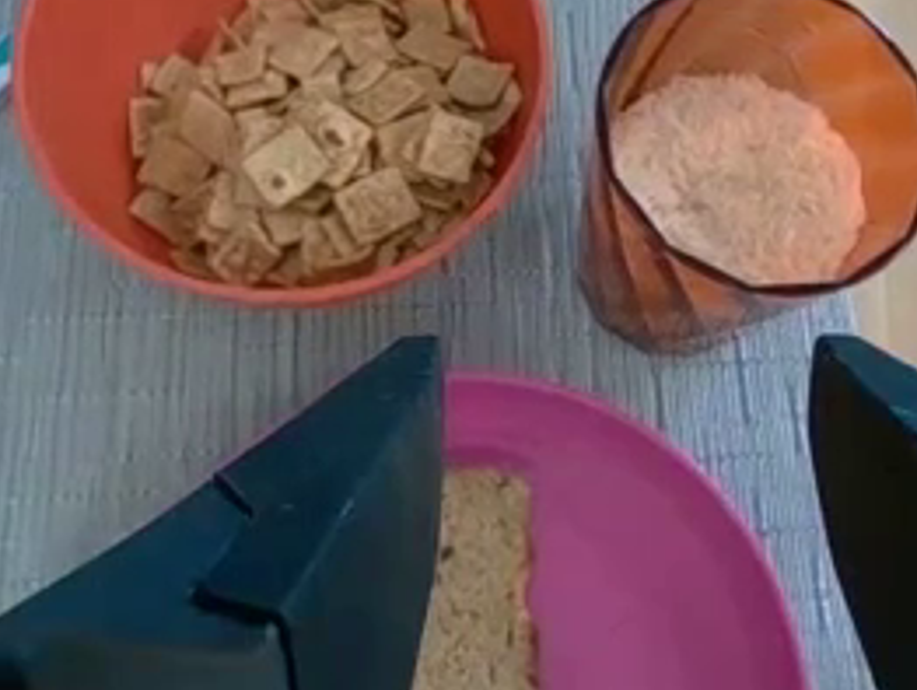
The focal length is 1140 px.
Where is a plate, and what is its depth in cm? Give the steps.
Position in the image: (673, 684)
Edge pixels: (540, 629), (767, 570)
Size in the image = sqrt((767 - 540)^2 + (629 - 570)^2) = 235 px
Real size ≈ 7.0 cm
Depth = focal length * real size / size in the image = 1140 * 7.0 / 235 = 34.0 cm
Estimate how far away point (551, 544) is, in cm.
34.5
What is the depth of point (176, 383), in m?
0.352
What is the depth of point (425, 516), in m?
0.092
